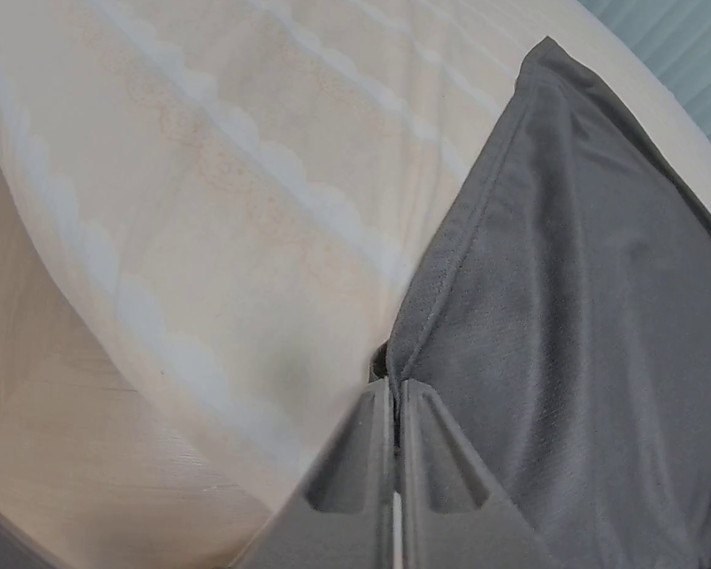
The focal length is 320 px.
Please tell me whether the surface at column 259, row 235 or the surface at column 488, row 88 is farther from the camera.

The surface at column 488, row 88

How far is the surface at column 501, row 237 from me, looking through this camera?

~5.6 in

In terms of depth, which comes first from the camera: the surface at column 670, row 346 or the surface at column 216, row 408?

The surface at column 216, row 408

